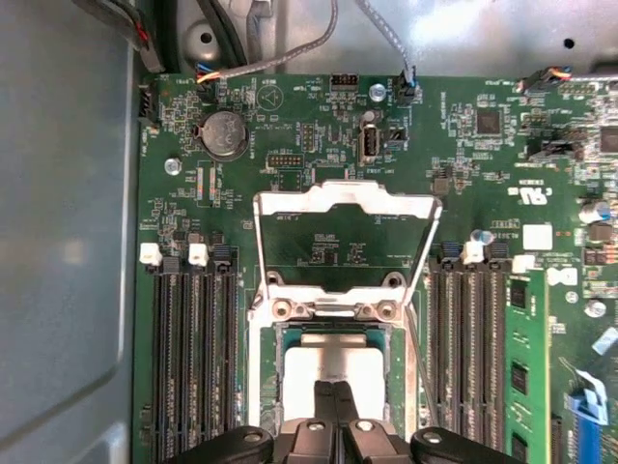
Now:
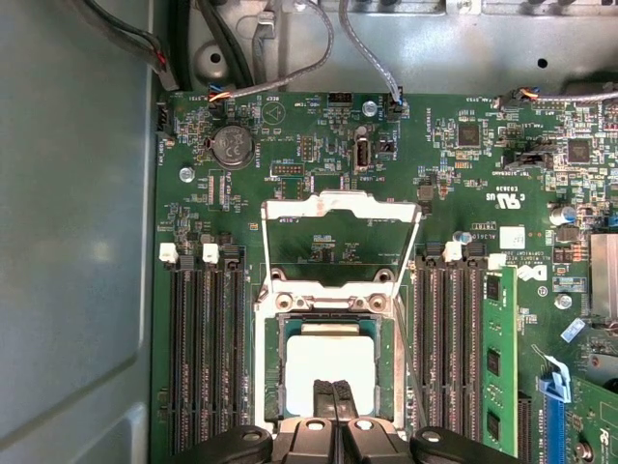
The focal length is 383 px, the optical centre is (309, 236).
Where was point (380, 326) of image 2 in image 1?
[390, 336]
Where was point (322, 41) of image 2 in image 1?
[324, 16]
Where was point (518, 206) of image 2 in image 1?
[543, 202]
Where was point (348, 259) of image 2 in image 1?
[353, 261]
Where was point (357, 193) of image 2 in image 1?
[367, 184]
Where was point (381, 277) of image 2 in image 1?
[391, 282]
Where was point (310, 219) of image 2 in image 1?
[311, 216]
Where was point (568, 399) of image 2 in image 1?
[604, 421]
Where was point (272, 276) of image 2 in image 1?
[268, 280]
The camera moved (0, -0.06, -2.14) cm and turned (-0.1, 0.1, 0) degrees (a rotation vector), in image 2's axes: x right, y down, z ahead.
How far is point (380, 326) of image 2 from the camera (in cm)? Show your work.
Same point in image 1: (390, 336)
Lens distortion: small
Corrected for the turn = (390, 336) rotated by (0.1, -0.1, 0) degrees = (389, 335)
Disparity in x = 389 − 380 = 9 px, too small to triangulate
Depth by eye ≈ 19.4 cm
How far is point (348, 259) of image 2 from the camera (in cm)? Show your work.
Same point in image 1: (353, 261)
Lens distortion: small
Corrected for the turn = (353, 261) rotated by (0.1, -0.1, 0) degrees = (352, 260)
Disparity in x = 352 − 348 = 4 px, too small to triangulate
Depth by eye ≈ 19.7 cm
